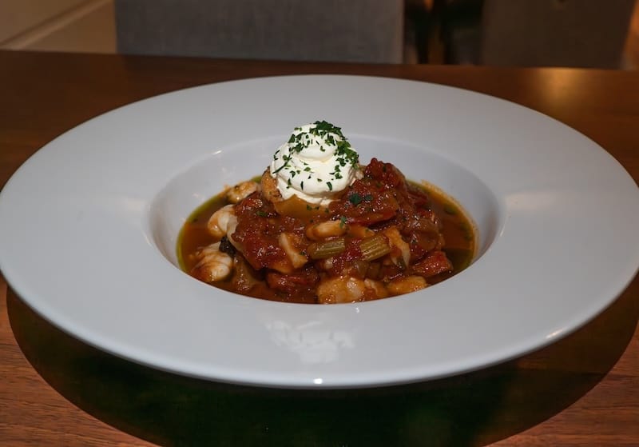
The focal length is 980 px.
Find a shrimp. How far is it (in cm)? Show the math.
Position in the image: (348, 290)
Edge pixels: (317, 291), (385, 289)
Size in the image = sqrt((385 - 317)^2 + (291 - 289)^2) = 68 px
Physical size: about 3.1 cm
Depth = focal length * physical size / size in the image = 980 * 3.1 / 68 = 44.7 cm
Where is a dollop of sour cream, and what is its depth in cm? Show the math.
Position in the image: (315, 163)
Edge pixels: (273, 177), (354, 149)
Size in the image = sqrt((354 - 273)^2 + (177 - 149)^2) = 86 px
Physical size: about 4.2 cm
Depth = focal length * physical size / size in the image = 980 * 4.2 / 86 = 47.9 cm
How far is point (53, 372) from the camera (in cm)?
40.4
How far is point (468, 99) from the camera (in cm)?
56.9
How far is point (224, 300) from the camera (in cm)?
39.1
